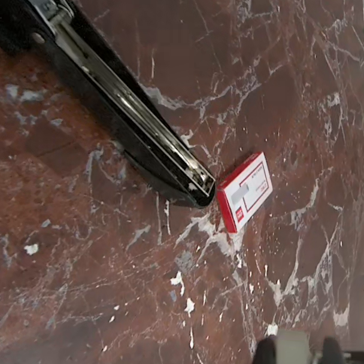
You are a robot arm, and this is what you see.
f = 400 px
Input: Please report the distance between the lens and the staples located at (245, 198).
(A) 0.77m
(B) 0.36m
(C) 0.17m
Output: B
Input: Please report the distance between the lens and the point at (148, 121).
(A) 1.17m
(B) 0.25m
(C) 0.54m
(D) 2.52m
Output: B
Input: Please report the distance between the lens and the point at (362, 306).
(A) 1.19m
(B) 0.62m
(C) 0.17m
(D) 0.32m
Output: B
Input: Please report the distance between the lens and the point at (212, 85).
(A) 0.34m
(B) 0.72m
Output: A
